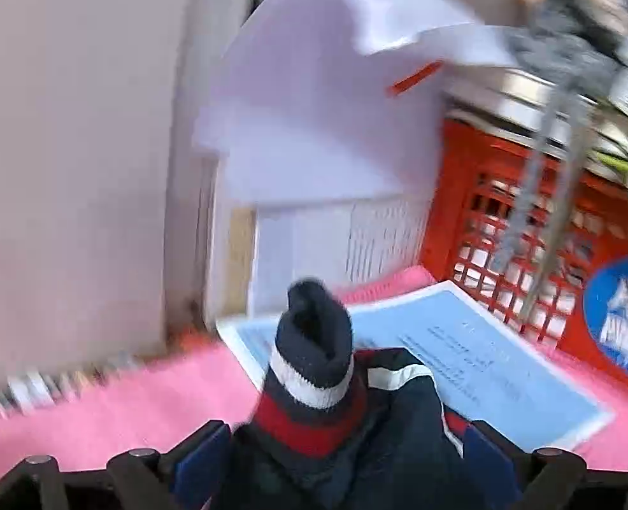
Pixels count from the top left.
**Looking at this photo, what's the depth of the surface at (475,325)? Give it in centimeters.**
Depth: 30.9 centimeters.

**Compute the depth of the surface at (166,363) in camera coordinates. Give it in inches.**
The depth is 9.2 inches.

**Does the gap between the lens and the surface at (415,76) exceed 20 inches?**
no

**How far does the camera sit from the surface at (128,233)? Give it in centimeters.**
Close to 21.4 centimeters.

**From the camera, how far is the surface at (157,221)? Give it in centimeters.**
Close to 22.3 centimeters.

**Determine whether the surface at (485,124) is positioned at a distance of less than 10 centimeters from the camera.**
no

